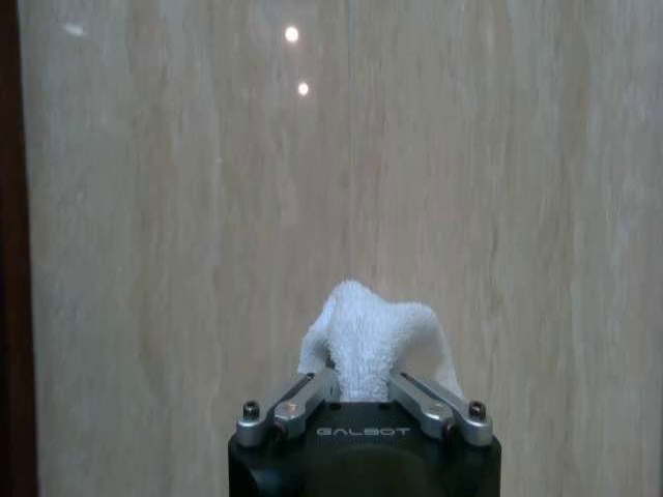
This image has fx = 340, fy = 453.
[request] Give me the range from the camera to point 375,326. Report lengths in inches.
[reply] 6.9 in
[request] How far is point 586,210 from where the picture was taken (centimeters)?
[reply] 27.5 cm
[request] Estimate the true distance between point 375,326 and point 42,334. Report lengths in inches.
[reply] 10.6 in
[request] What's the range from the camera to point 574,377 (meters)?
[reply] 0.280 m
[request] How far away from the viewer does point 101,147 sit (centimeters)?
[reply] 25.9 cm
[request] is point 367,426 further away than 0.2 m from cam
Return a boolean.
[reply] false
